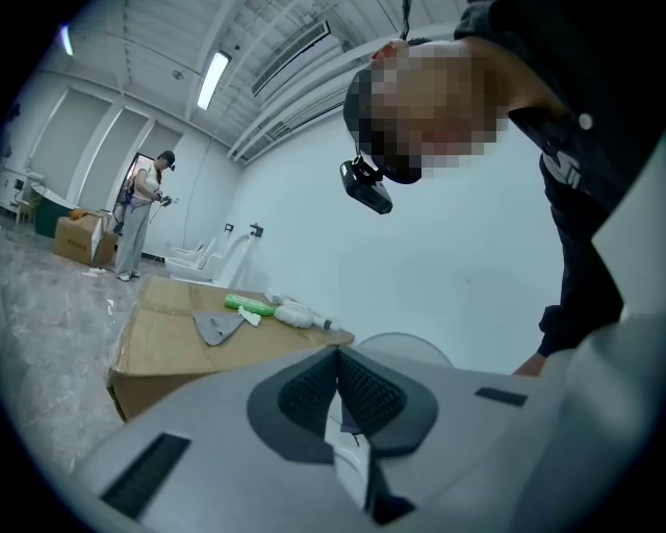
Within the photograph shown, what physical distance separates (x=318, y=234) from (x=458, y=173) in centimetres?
86.9

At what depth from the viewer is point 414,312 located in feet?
1.908

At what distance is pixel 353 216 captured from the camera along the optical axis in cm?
89.1

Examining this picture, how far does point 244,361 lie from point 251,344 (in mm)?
87

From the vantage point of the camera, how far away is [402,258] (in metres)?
0.668

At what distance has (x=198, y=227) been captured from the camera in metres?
2.462

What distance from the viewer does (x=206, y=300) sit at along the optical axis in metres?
0.515

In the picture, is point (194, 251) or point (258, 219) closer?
point (258, 219)

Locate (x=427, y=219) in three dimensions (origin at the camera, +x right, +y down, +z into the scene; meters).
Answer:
(0.433, -0.219, 0.636)

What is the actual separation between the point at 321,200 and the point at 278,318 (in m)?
0.867

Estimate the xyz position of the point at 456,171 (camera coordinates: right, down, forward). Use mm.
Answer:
(607, -470, 577)

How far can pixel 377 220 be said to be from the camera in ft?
2.592

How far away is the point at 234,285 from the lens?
41.96 inches

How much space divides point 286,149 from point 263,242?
1421 mm

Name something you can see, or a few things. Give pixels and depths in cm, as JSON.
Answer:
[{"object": "grey rag", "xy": [216, 328], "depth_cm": 37.6}, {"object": "green bottle", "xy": [248, 305], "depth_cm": 59.1}]

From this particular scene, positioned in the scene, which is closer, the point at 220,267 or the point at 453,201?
the point at 453,201

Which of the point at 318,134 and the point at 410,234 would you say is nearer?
the point at 410,234

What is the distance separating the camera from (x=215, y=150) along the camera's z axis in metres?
2.421
